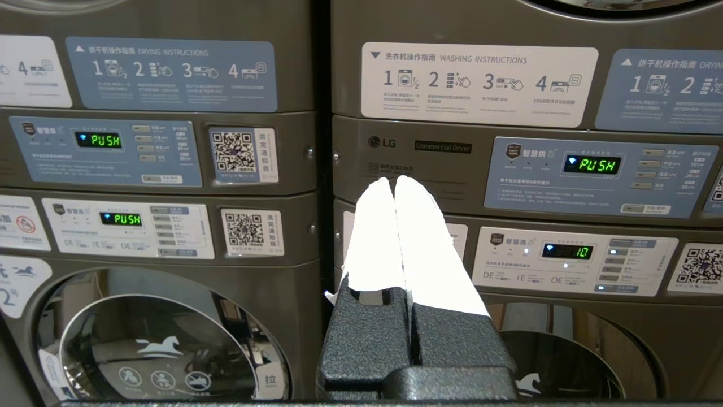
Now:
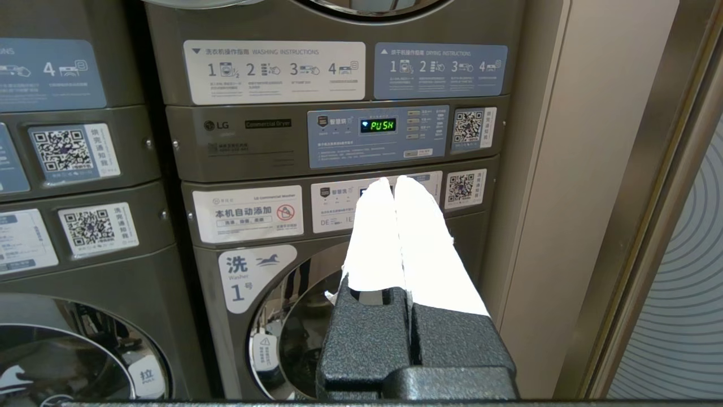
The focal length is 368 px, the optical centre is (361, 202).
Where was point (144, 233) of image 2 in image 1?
[290, 244]
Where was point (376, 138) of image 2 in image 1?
[584, 182]
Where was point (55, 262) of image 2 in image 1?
[212, 256]
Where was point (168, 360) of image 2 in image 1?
[291, 371]
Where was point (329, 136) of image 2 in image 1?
[517, 171]
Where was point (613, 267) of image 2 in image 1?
out of view
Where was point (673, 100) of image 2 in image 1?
out of view
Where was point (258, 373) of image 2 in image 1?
out of view
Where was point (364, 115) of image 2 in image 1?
[574, 149]
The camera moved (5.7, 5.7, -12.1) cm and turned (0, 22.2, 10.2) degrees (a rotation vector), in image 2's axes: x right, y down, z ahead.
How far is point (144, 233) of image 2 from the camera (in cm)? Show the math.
In image 1: (290, 244)
Lens distortion: small
With the camera's turn undone = (290, 244) rotated by (0, -22.2, -10.2) degrees = (133, 279)
Parallax in y = 279 − 233 = 46 px
Pixels from centre = 279 − 202 = 77 px
Depth = (focal length × move down − pixels from centre × move ahead) ÷ parallax = (368 × 5.7 − 77 × (-12.1)) ÷ 46 = (2097.6 − (-931.7)) ÷ 46 = 3029.3 ÷ 46 = 65.9 cm
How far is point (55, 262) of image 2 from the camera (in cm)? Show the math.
In image 1: (212, 256)
Lens distortion: small
With the camera's turn undone = (212, 256) rotated by (0, -22.2, -10.2) degrees = (21, 319)
Parallax in y = 319 − 262 = 57 px
Pixels from centre = 319 − 202 = 117 px
Depth = (focal length × move down − pixels from centre × move ahead) ÷ parallax = (368 × 5.7 − 117 × (-12.1)) ÷ 57 = (2097.6 − (-1415.7)) ÷ 57 = 3513.3 ÷ 57 = 61.6 cm
